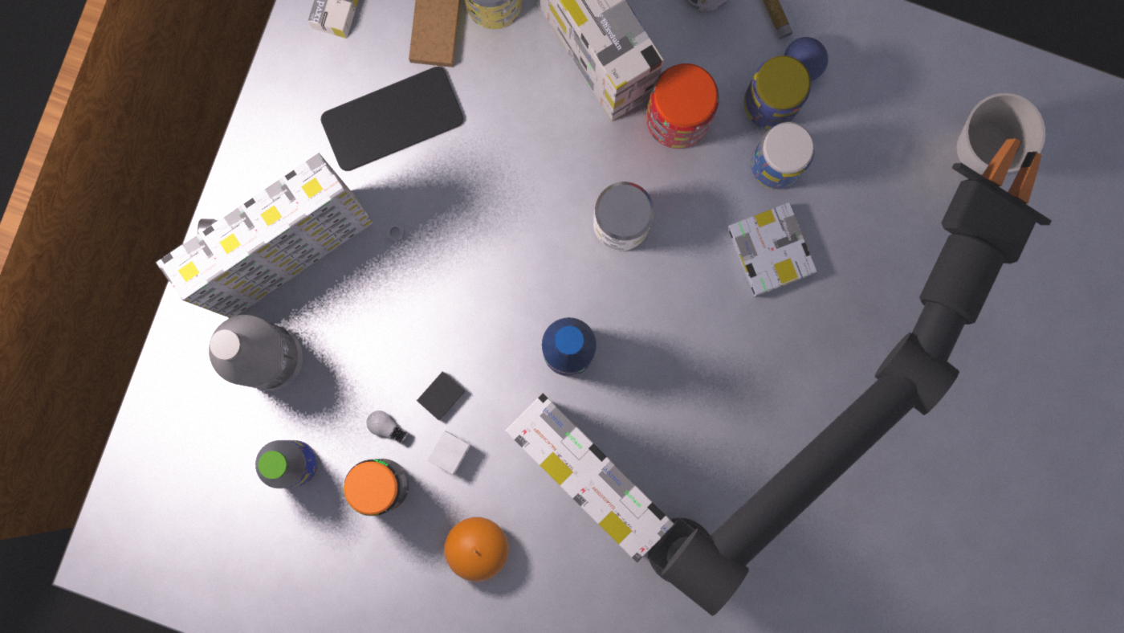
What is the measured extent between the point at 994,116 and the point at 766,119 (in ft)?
0.881

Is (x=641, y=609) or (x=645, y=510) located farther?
(x=641, y=609)

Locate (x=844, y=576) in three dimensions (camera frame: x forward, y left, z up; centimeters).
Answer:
(220.7, -32.7, -30.1)

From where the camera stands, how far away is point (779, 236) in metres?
2.207

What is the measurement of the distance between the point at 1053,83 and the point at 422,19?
747 millimetres

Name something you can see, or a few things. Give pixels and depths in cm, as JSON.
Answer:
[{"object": "ball", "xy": [809, 55], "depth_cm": 219.5}, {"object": "bulb", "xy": [384, 426], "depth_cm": 219.3}]

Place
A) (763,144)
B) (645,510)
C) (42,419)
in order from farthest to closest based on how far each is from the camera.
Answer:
1. (42,419)
2. (763,144)
3. (645,510)

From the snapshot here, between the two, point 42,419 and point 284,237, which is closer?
point 284,237

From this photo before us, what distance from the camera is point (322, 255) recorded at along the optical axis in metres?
2.220

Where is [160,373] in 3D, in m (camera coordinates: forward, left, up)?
(2.223, 0.469, -0.066)

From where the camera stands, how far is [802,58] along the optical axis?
219.6 centimetres

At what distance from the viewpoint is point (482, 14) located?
2.176 metres

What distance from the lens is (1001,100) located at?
215.0 cm

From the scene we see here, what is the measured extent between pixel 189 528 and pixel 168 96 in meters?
0.607

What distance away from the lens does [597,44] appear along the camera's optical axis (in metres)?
2.039

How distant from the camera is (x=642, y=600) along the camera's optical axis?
220.6cm

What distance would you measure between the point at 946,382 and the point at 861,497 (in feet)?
1.185

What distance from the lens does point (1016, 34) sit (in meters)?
3.080
